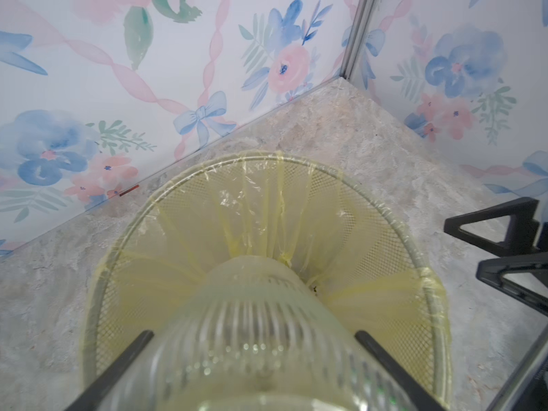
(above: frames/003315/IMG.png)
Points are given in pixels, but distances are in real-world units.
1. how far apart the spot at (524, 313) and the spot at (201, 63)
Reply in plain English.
Approximately 76.6 centimeters.
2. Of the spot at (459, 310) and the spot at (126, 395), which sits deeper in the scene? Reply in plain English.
the spot at (459, 310)
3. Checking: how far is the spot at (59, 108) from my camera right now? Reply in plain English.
Looks like 36.7 centimeters.
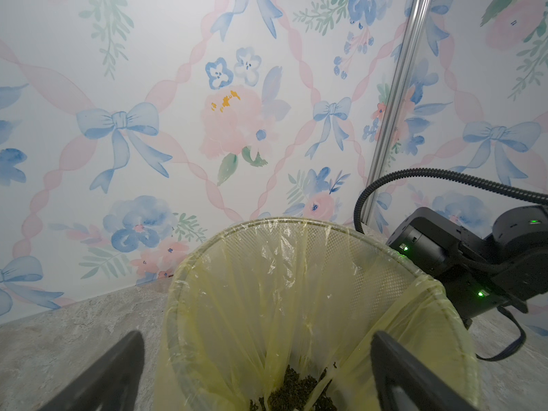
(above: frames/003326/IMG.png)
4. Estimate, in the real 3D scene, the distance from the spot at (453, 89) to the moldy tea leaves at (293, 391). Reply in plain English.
~77.6 centimeters
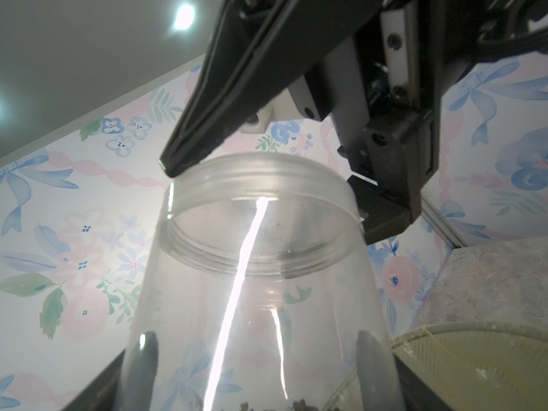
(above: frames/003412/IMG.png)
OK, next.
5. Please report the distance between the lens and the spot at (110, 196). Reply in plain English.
About 52.0 centimeters from the camera.
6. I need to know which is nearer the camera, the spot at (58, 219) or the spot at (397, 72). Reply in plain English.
Closer: the spot at (397, 72)
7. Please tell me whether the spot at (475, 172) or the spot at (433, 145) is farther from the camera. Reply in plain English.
The spot at (475, 172) lies farther out.
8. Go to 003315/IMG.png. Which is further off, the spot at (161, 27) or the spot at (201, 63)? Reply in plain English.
Looks like the spot at (201, 63).
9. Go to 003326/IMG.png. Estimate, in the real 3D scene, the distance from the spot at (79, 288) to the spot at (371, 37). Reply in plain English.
Estimated: 96.4 centimeters.
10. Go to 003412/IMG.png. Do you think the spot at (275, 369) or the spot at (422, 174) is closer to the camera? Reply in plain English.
Looks like the spot at (275, 369).
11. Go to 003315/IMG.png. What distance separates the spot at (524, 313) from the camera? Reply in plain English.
It's 44.2 centimeters away.
